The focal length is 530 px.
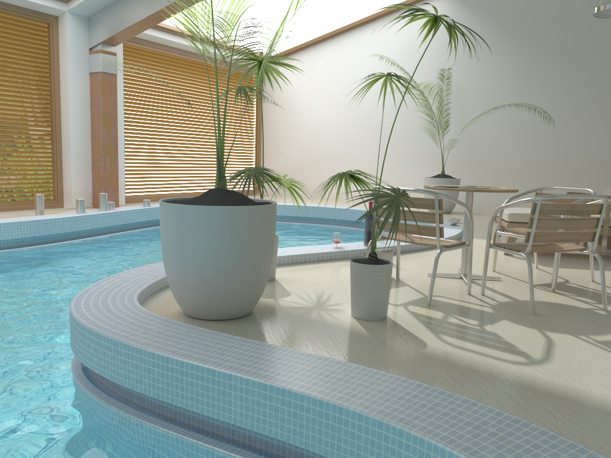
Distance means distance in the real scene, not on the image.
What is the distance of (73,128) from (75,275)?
4.26 metres

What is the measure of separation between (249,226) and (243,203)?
0.52 feet

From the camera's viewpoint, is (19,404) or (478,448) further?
(19,404)

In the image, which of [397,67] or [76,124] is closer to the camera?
[76,124]

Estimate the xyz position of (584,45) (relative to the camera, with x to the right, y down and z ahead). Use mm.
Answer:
(4833, -3189, 9168)

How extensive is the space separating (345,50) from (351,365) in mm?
10468

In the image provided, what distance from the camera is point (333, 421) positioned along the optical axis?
70.7 inches

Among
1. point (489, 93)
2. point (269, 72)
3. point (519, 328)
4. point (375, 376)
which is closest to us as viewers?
point (375, 376)

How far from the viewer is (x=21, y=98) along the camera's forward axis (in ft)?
26.9

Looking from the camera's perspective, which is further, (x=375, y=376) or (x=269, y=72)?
(x=269, y=72)

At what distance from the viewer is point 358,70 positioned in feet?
37.6

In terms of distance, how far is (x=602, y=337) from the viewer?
9.26 feet

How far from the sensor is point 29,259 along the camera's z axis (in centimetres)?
570

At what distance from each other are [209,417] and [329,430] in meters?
0.64

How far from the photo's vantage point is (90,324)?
2538 millimetres

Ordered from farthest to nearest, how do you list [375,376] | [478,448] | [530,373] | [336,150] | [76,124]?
1. [336,150]
2. [76,124]
3. [530,373]
4. [375,376]
5. [478,448]

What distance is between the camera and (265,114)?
12862 millimetres

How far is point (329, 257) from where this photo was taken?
4769 mm

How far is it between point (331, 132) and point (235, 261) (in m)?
9.52

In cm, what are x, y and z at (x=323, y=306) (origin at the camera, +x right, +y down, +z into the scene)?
(11, 48, 326)

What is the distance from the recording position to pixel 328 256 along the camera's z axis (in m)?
4.76

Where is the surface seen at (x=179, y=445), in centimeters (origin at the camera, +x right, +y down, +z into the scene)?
(-50, 87, 212)

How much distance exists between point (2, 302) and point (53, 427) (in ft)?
7.31
